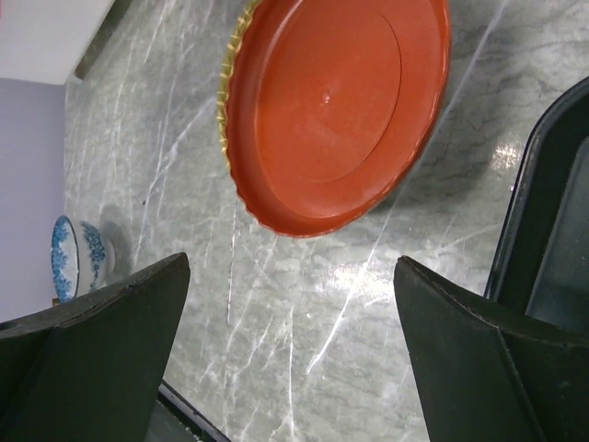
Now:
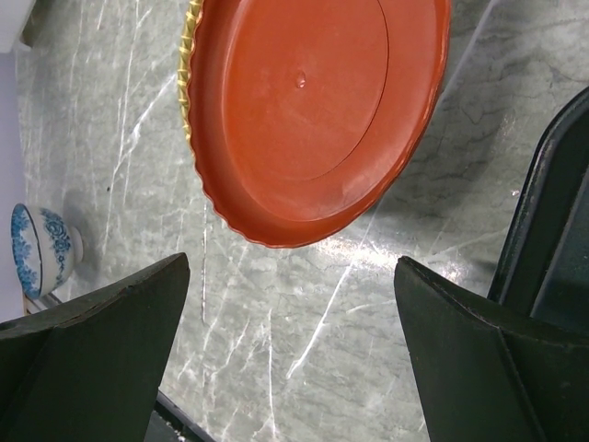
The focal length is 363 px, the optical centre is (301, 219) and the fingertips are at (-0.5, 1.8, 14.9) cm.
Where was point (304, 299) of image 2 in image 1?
[324, 296]
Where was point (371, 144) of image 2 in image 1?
[386, 147]
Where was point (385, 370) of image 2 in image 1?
[399, 359]
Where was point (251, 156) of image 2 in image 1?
[280, 163]
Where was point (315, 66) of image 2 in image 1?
[338, 85]
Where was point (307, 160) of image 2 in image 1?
[331, 164]
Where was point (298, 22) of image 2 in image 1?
[324, 49]
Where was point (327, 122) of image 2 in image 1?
[348, 131]
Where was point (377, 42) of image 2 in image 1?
[392, 63]
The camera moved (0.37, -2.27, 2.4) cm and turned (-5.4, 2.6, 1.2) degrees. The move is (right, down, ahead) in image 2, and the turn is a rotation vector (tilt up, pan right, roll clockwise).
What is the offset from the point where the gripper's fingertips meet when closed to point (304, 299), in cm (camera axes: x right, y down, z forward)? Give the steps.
Same point in image 1: (324, 296)
Lens distortion: small
Without the rotation = (324, 296) rotated by (5.4, -2.6, -1.2) degrees = (308, 260)
Parallax in y = 260 - 299 = -39 px
Pixels from centre = 260 - 219 = 41 px
Depth = (focal length * move down - pixels from centre * move ahead) / parallax = (363 * (-2.27) - 41 * 2.4) / (-39) = (-824.01 - 98.4) / (-39) = -922.41 / (-39) = 23.7 cm
Right of the camera = (x - centre x) * depth / focal length = (304 - 301) * 23.7 / 363 = 0.2 cm
Down from the camera = (y - centre y) * depth / focal length = (299 - 219) * 23.7 / 363 = 5.2 cm
From the fingertips = (right, down, depth) - fingertips = (0.2, 5.2, 23.7) - (-0.5, 1.8, 14.9) = (0.7, 3.4, 8.8) cm
Between the fingers? no
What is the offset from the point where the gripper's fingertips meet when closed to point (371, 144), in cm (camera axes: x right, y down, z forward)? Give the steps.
Same point in image 1: (386, 147)
Lens distortion: small
Without the rotation = (386, 147) rotated by (5.4, -2.6, -1.2) degrees = (369, 110)
Parallax in y = 110 - 144 = -34 px
Pixels from centre = 110 - 219 = -109 px
Depth = (focal length * move down - pixels from centre * move ahead) / parallax = (363 * (-2.27) - (-109) * 2.4) / (-34) = (-824.01 - (-261.6)) / (-34) = -562.41 / (-34) = 16.5 cm
Right of the camera = (x - centre x) * depth / focal length = (371 - 301) * 16.5 / 363 = 3.2 cm
Down from the camera = (y - centre y) * depth / focal length = (144 - 219) * 16.5 / 363 = -3.4 cm
From the fingertips = (right, down, depth) - fingertips = (3.2, -3.4, 16.5) - (-0.5, 1.8, 14.9) = (3.7, -5.2, 1.6) cm
Between the fingers? no
